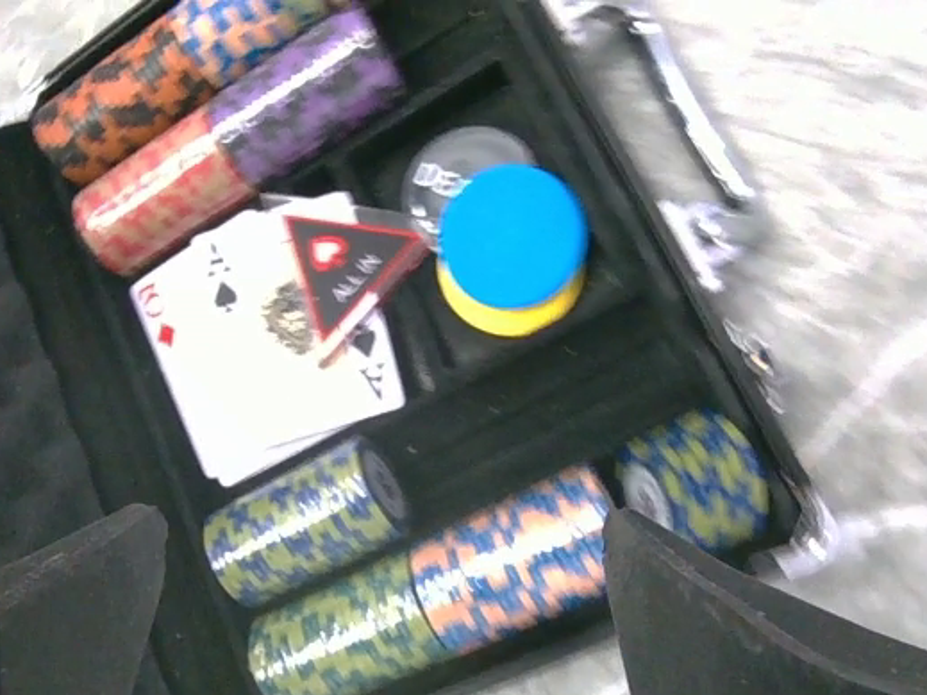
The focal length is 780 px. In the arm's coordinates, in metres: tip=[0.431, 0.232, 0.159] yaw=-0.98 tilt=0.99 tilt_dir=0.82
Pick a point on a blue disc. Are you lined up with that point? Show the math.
Blue disc: pixel (513, 245)
Spot straight below the gripper: (504, 508)
Offset right in the picture ≈ 0.001 m
Offset up in the picture ≈ 0.091 m
Picture right, in the arm's axes = (cos(yaw), sin(yaw)) = (cos(-0.98), sin(-0.98)) = (0.557, -0.830)
Picture up, in the arm's axes = (-sin(yaw), cos(yaw)) = (0.830, 0.557)
Move = offset right * picture right + offset up * picture up = 0.001 * (0.557, -0.830) + 0.091 * (0.830, 0.557) = (0.076, 0.050) m
Target = tip + move = (0.431, 0.232) + (0.076, 0.050) = (0.507, 0.282) m
Distance to move = sqrt(0.076^2 + 0.050^2) = 0.091 m
Lined up (within 0.02 m)? 0.091 >= 0.02, so no
